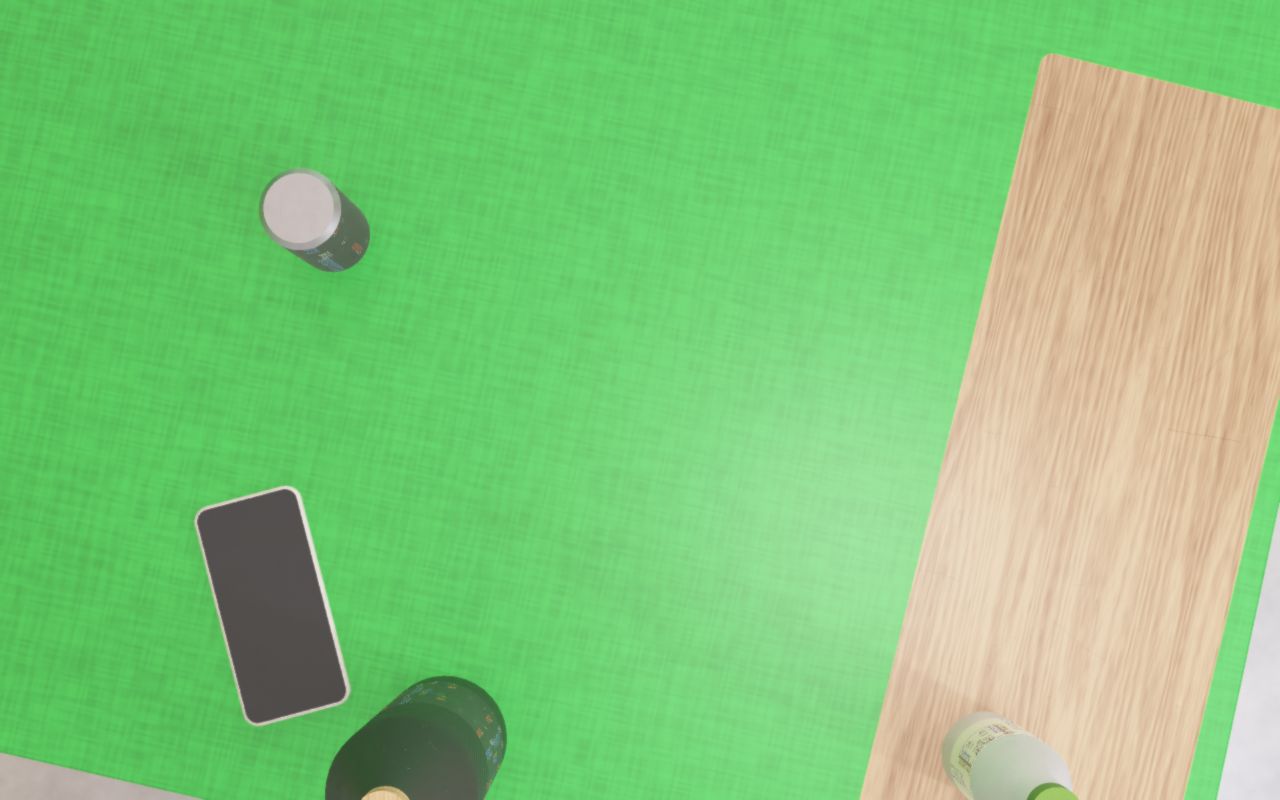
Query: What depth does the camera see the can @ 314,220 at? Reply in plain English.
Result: Maybe 118cm.
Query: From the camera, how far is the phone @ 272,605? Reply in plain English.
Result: 129cm.
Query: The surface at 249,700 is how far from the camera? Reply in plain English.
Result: Approximately 129cm.
